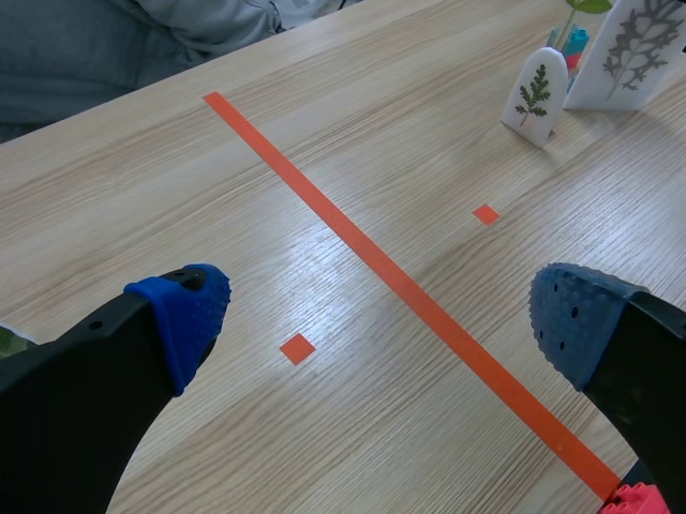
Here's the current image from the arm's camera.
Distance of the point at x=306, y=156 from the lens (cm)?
Close to 44.0 cm.
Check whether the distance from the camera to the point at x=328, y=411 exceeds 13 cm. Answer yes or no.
Yes
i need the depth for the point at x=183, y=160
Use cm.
It's roughly 43.8 cm from the lens.
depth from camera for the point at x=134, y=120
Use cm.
47.3 cm.
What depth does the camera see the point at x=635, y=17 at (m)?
That's 0.391 m.
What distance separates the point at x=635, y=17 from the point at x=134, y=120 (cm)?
Best guess: 52.2 cm.
